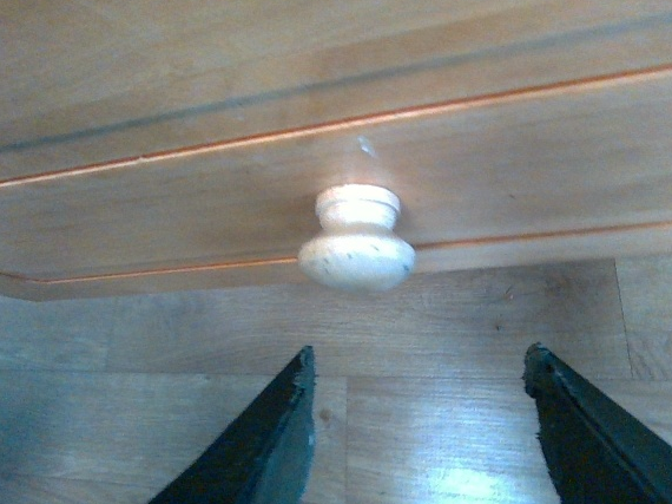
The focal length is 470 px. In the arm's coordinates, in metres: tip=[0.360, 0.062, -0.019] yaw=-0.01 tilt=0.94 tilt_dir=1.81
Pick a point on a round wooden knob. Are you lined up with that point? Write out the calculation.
Round wooden knob: at (356, 240)
Going straight down, the gripper lands at: (506, 417)
Offset right in the picture ~ -0.007 m
Offset up in the picture ~ 0.022 m
Picture right, in the arm's axes = (cos(yaw), sin(yaw)) = (cos(-0.01), sin(-0.01)) = (1.000, -0.010)
Picture up, in the arm's axes = (-sin(yaw), cos(yaw)) = (0.010, 1.000)
Move = offset right * picture right + offset up * picture up = -0.007 * (1.000, -0.010) + 0.022 * (0.010, 1.000) = (-0.007, 0.022) m
Target = tip + move = (0.360, 0.062) + (-0.007, 0.022) = (0.353, 0.084) m
Distance to move = sqrt((-0.007)**2 + 0.022**2) = 0.023 m
Lined up (within 0.02 m)? 0.023 >= 0.02, so no
